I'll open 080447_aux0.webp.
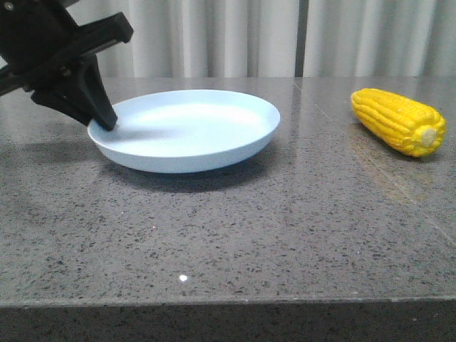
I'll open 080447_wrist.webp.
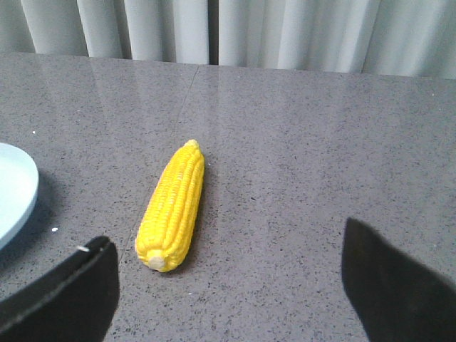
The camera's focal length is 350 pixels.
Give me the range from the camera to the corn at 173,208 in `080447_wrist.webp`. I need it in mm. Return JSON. {"estimate_mm": 327}
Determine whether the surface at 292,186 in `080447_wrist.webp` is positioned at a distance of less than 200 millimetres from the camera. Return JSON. {"estimate": false}
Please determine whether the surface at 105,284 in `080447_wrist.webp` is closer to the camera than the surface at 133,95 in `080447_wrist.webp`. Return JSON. {"estimate": true}
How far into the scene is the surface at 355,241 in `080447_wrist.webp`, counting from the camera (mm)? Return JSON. {"estimate_mm": 107}
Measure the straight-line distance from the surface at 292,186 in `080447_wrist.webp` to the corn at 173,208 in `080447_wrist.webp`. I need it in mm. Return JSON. {"estimate_mm": 162}
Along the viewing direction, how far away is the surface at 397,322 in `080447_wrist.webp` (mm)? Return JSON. {"estimate_mm": 86}
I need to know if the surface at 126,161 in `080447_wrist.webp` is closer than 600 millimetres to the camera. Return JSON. {"estimate": true}
